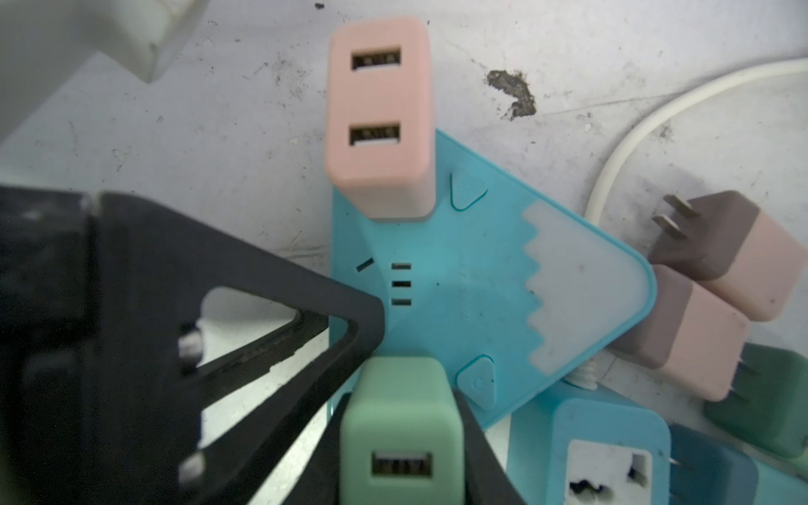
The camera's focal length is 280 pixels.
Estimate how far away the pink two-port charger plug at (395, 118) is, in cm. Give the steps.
Real span ≈ 2.6 cm
Edges: (327, 118), (434, 118)
Apparent span = 434 - 327 = 107 px
Depth = focal length · real span / apparent span = 280 · 2.6 / 107 = 6.8 cm
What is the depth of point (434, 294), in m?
0.105
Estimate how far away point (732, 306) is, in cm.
12.9
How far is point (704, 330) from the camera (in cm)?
12.1
